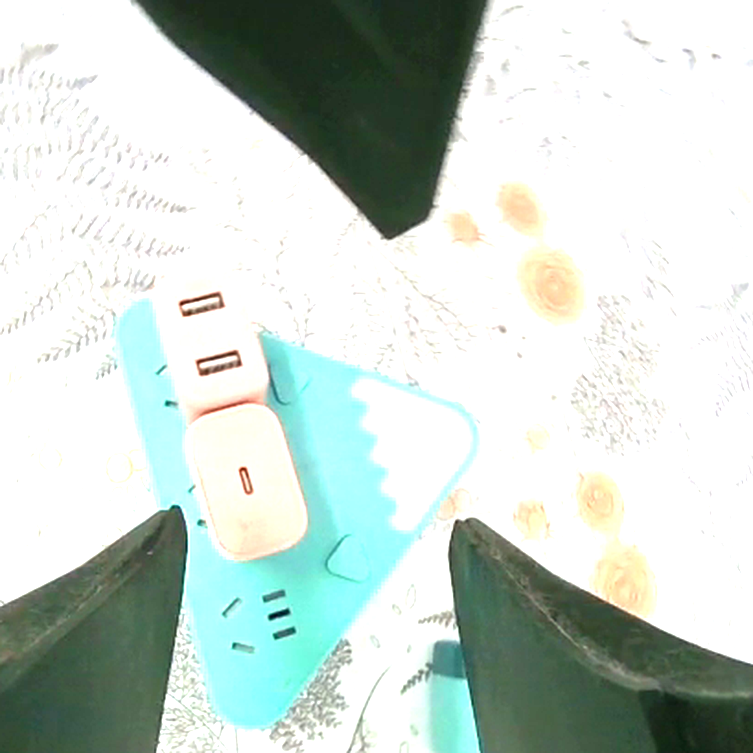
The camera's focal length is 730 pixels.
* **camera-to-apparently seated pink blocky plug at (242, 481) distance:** 20.4 cm
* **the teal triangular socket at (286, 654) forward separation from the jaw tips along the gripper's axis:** 1.8 cm
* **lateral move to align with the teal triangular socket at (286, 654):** left: 1.1 cm
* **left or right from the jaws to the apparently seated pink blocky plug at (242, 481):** left
